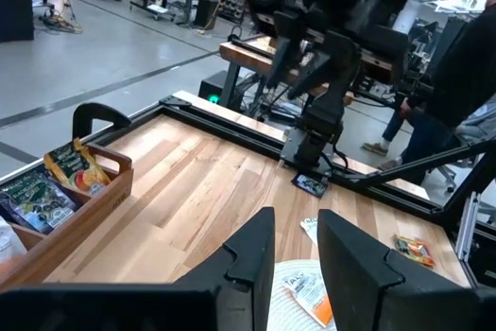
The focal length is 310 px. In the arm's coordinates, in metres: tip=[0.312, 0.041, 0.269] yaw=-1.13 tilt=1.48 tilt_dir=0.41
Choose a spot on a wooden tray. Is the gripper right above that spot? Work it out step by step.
Wooden tray: pixel (50, 248)
Where the gripper would land: below the picture
Gap right in the picture ~ -0.187 m
Gap up in the picture ~ 0.157 m
Picture right, in the arm's axes = (cos(yaw), sin(yaw)) = (cos(-1.13), sin(-1.13)) = (0.427, -0.904)
Picture up, in the arm's axes = (-sin(yaw), cos(yaw)) = (0.904, 0.427)
Move = gap right * picture right + gap up * picture up = -0.187 * (0.427, -0.904) + 0.157 * (0.904, 0.427) = (0.062, 0.236) m
New position = tip + move = (0.312, 0.041) + (0.062, 0.236) = (0.374, 0.277) m
Length of the move = sqrt(0.062**2 + 0.236**2) = 0.244 m
Lined up (within 0.02 m)? 0.244 >= 0.02, so no
